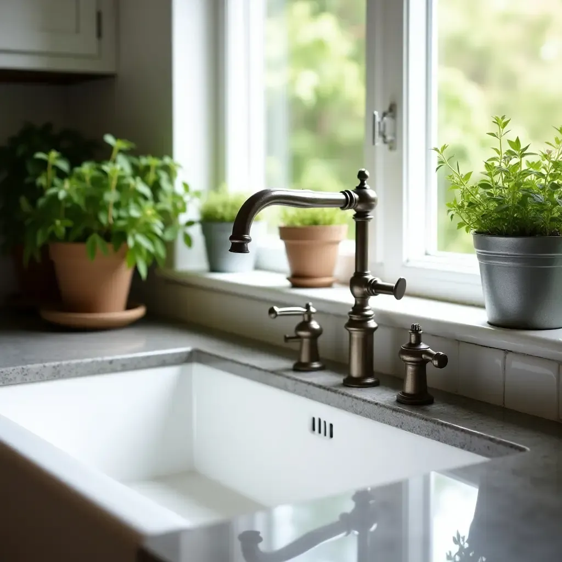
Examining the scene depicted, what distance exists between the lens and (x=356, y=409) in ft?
4.59

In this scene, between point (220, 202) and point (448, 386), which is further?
point (220, 202)

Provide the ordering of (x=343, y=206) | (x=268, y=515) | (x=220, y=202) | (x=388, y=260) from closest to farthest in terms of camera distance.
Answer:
(x=268, y=515) → (x=343, y=206) → (x=388, y=260) → (x=220, y=202)

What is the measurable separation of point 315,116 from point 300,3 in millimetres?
279

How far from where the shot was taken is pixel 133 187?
200 cm

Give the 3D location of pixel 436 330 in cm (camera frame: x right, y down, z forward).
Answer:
(26, 8, 145)

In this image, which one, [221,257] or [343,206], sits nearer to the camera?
[343,206]

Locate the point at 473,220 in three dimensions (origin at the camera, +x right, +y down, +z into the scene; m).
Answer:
(0.30, -0.09, 1.35)

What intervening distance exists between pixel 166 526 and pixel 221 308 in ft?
4.08

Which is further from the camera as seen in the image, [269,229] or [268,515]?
[269,229]

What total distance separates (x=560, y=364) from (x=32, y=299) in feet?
5.21

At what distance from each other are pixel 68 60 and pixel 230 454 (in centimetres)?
119

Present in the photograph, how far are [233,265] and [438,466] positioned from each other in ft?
3.33

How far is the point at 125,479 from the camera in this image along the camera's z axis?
180 centimetres

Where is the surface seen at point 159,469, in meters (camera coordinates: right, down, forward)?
(-0.25, 0.40, 1.82)

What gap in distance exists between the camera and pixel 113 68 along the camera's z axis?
243 centimetres

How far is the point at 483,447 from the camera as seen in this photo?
1183mm

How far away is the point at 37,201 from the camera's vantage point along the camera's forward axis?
2.17 m

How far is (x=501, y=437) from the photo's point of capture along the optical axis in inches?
46.5

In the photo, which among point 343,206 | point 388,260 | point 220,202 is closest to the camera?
point 343,206

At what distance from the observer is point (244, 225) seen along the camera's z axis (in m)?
1.29

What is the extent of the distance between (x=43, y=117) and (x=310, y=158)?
0.99 meters

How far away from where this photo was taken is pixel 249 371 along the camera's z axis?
1657mm
